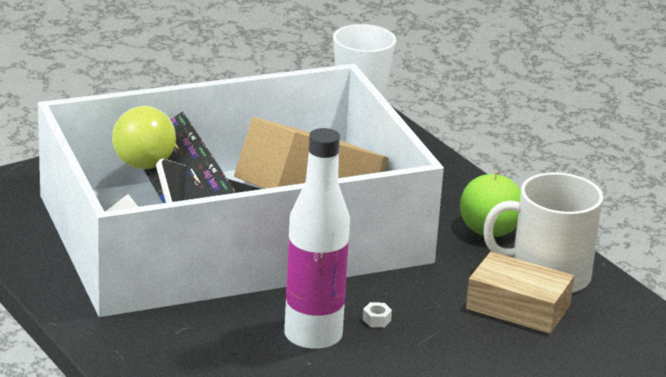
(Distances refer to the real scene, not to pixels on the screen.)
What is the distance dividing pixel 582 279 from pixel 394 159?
0.25 meters

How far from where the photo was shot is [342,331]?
196.2 cm

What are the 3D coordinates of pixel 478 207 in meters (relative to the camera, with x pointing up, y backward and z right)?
(-0.021, -2.117, 0.162)

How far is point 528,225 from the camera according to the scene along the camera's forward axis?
203.5 cm

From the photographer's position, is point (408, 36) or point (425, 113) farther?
point (408, 36)

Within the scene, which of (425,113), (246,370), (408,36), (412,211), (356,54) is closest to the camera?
(246,370)

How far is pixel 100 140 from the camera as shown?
2.16 meters

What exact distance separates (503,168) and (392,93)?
387mm

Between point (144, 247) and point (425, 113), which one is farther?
point (425, 113)

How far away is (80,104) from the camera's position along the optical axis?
2.13 meters

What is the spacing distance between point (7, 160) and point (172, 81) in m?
0.50

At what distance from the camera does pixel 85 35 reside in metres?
4.38

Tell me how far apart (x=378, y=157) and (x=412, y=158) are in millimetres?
58

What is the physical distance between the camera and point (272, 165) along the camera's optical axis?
2.05 metres

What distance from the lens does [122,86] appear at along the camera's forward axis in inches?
164.23

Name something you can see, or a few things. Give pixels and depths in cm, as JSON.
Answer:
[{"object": "mug", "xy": [554, 225], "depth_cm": 201.6}, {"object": "block", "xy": [520, 292], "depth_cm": 198.6}]

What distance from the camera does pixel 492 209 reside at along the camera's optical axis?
6.728ft

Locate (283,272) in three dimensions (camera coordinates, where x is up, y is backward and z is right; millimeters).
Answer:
(-90, -2031, -52)
